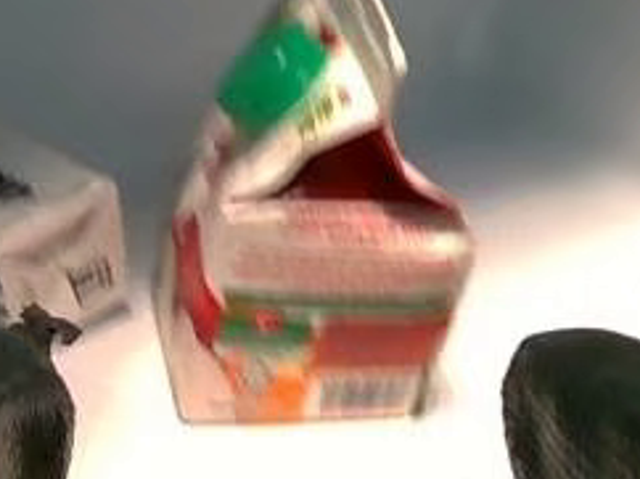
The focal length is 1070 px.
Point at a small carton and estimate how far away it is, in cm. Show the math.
Pixel: (318, 260)
Opposite edges: (264, 419), (391, 26)
Size in the image = √((391 − 264)² + (419 − 26)²) = 413 px
Real size ≈ 10.8 cm
Depth = focal length × real size / size in the image = 1070 × 10.8 / 413 = 28.0 cm
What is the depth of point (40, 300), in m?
0.29
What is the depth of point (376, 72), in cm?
25.2
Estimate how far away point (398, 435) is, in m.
0.30
